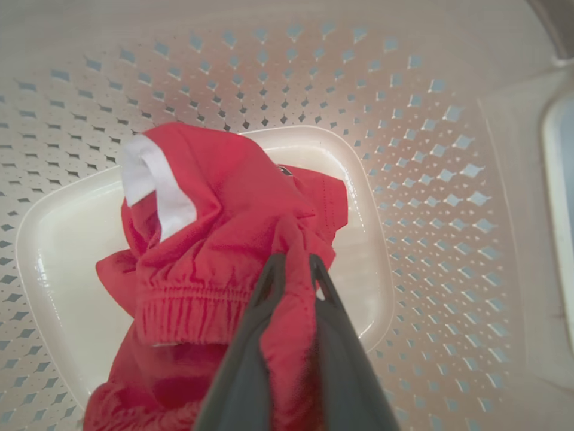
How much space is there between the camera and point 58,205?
162mm

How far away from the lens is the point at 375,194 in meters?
0.221

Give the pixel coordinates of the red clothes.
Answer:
[222, 239]

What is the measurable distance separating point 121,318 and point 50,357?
0.143 feet

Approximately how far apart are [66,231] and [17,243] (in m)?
0.024

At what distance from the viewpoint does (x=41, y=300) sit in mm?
162

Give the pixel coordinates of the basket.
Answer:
[418,149]

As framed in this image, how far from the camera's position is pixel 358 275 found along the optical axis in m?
0.225

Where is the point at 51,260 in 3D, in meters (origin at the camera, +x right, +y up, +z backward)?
(-0.133, -0.026, -0.163)

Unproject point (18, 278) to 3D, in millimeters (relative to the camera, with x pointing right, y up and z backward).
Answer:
(-149, -35, -157)

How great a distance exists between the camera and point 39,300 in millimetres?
162

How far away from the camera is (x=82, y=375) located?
0.169m

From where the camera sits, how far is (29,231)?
15.8 cm

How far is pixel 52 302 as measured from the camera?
0.163m
